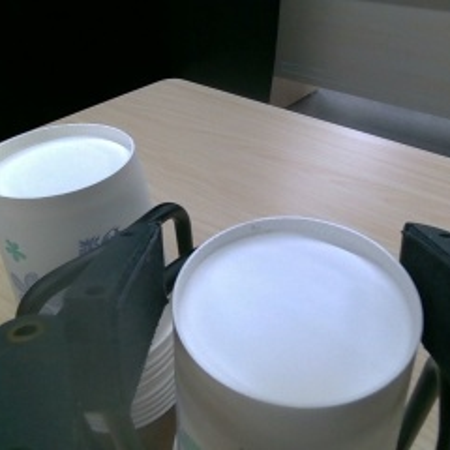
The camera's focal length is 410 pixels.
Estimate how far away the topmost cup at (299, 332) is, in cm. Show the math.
Physical span ≈ 4.6 cm
Edges: (175, 332), (420, 332)
Span in pixels = 420 - 175 = 245 px
Distance from the camera = focal length * physical span / span in pixels = 410 * 4.6 / 245 = 7.7 cm
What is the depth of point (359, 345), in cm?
7.5
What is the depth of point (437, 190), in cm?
37.0
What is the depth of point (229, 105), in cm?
53.0
